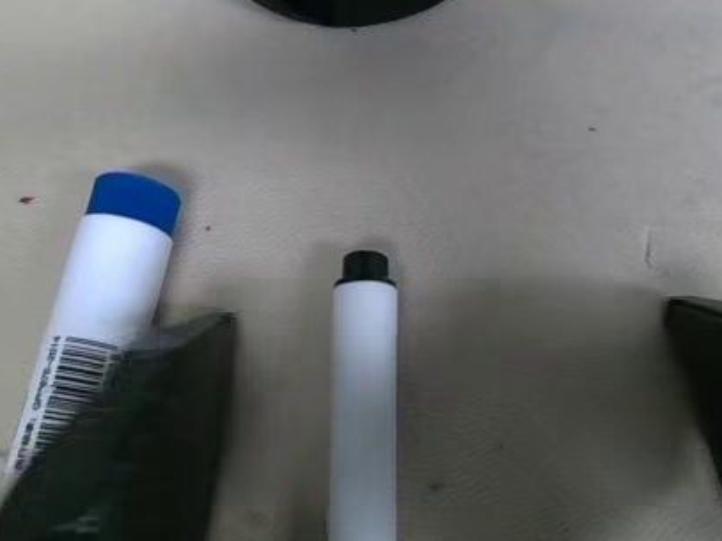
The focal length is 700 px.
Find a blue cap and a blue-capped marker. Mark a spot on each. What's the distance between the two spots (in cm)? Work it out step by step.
Blue cap: pixel (128, 196), depth: about 10.5 cm
Blue-capped marker: pixel (105, 307), depth: about 9.9 cm
Difference across the image: about 1.6 cm
Depth difference = 10.5 - 9.9 = 0.6 cm
Total distance = sqrt(difference across the image^2 + depth difference^2) = sqrt(1.6^2 + 0.6^2) = 1.7 cm
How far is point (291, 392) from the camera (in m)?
0.106
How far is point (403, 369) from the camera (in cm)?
10.6
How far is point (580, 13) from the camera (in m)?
0.131
